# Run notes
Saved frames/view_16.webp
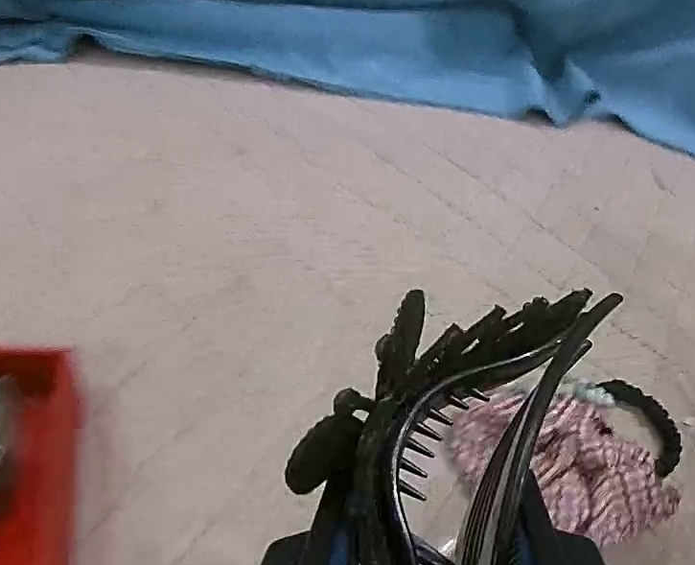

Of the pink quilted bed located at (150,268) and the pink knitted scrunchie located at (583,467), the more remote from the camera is the pink quilted bed.
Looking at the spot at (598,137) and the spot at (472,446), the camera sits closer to the spot at (472,446).
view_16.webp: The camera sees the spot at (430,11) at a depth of 44.3 centimetres.
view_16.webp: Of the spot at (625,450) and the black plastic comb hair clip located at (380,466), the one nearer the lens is the black plastic comb hair clip located at (380,466).
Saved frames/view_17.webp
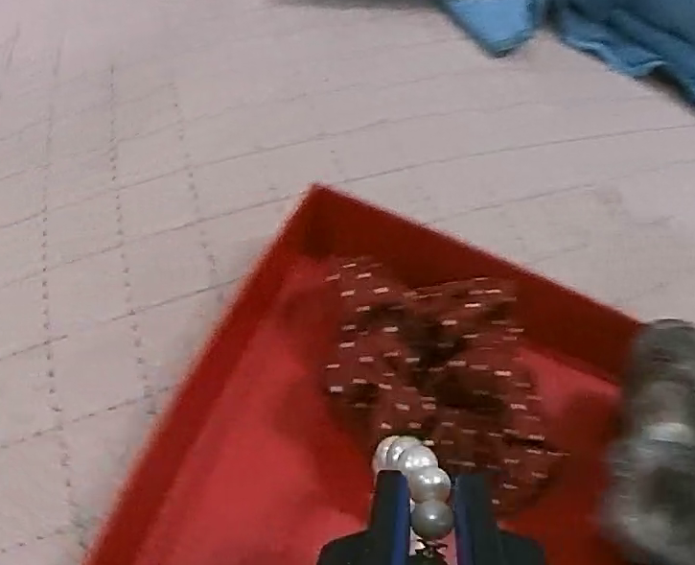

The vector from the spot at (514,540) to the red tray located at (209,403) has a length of 11.5 centimetres.
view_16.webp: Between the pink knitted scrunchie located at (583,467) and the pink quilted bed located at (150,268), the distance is 22.0 centimetres.
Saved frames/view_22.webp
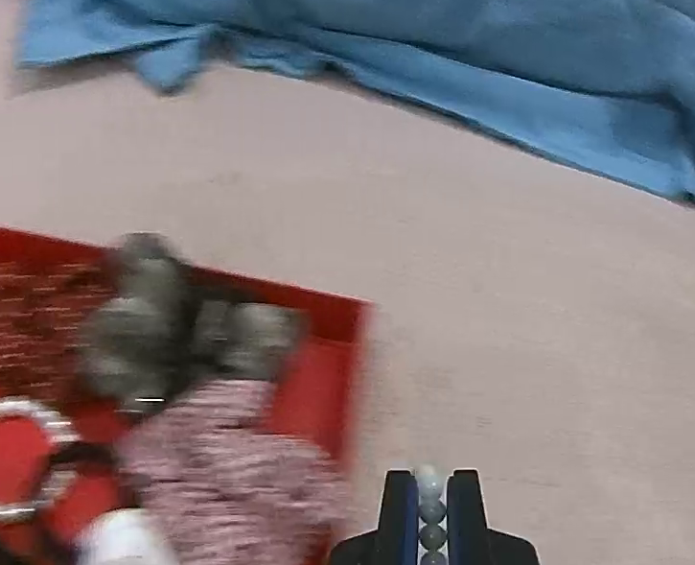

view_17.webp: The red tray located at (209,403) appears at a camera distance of 18.0 centimetres.
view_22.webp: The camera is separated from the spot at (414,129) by 49.1 centimetres.
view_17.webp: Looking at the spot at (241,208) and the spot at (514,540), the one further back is the spot at (241,208).
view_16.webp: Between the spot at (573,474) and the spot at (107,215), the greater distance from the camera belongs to the spot at (107,215).
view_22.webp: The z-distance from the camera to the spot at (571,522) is 26.7 centimetres.
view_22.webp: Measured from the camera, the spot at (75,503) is 23.2 centimetres away.
